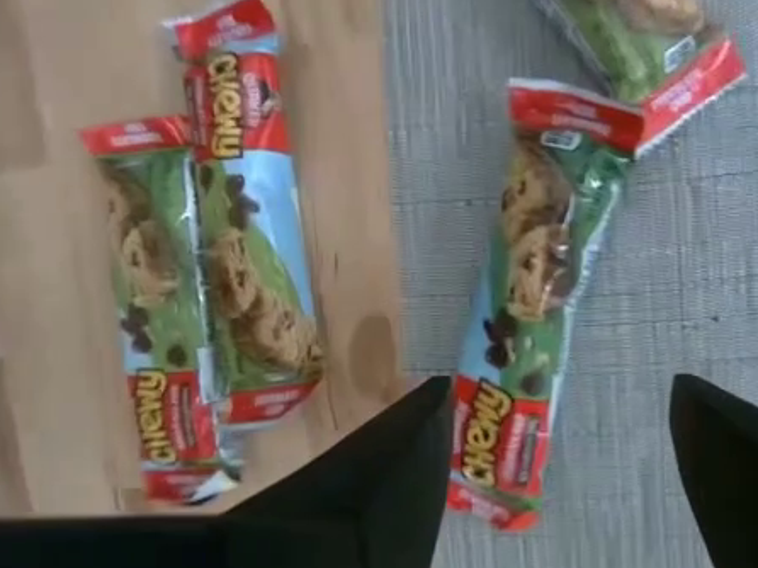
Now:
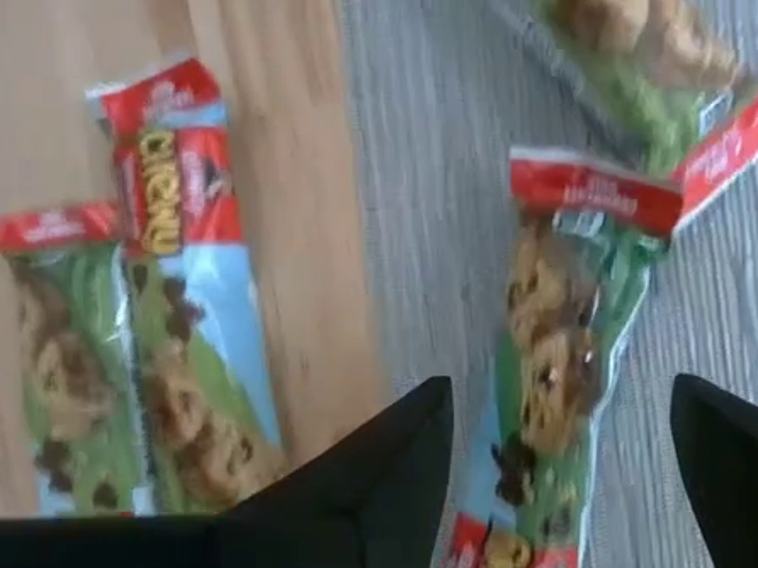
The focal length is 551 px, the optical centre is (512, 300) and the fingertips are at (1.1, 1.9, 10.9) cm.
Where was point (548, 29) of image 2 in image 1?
out of view
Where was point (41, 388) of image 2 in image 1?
[126, 265]
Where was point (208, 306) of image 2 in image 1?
[261, 202]
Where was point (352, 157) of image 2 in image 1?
[381, 82]
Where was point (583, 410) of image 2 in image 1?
[558, 293]
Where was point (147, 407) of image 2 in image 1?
[209, 284]
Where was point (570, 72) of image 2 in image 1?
[562, 13]
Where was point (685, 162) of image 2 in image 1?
[653, 95]
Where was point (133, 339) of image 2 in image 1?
[199, 230]
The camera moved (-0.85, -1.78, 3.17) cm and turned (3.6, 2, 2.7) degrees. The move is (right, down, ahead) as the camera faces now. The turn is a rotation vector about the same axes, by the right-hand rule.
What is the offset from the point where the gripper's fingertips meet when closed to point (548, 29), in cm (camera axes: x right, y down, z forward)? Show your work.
Same point in image 1: out of view, so can't triangulate
Depth ≈ 12.9 cm
Right of the camera = (x - centre x) × depth / focal length = (548 - 512) × 12.9 / 551 = 0.8 cm
Down from the camera = (y - centre y) × depth / focal length = (29 - 300) × 12.9 / 551 = -6.3 cm
From the fingertips = (right, down, depth) - fingertips = (0.8, -6.3, 12.9) - (1.1, 1.9, 10.9) = (-0.3, -8.2, 2.0) cm
Would closing now pinch that exact spot? no
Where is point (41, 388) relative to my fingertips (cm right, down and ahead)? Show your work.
Same point in image 1: (126, 265)
Lens distortion: small
Without the rotation = (126, 265) rotated by (-3.6, -2, -2.7) degrees = (97, 318)
Shift in y = 318 - 388 = -70 px
Pixels from centre = 318 - 300 = 18 px
Depth = (focal length × move down - pixels from centre × move ahead) / shift = (551 × (-1.78) - 18 × 3.17) / (-70) = (-980.78 - 57.06) / (-70) = -1037.84 / (-70) = 14.8 cm
Right of the camera ≈ -12.8 cm
Down from the camera ≈ 2.4 cm
From the fingertips = (right, down, depth) - fingertips = (-12.8, 2.4, 14.8) - (1.1, 1.9, 10.9) = (-13.9, 0.5, 3.9) cm
Would closing now pinch that exact spot? no
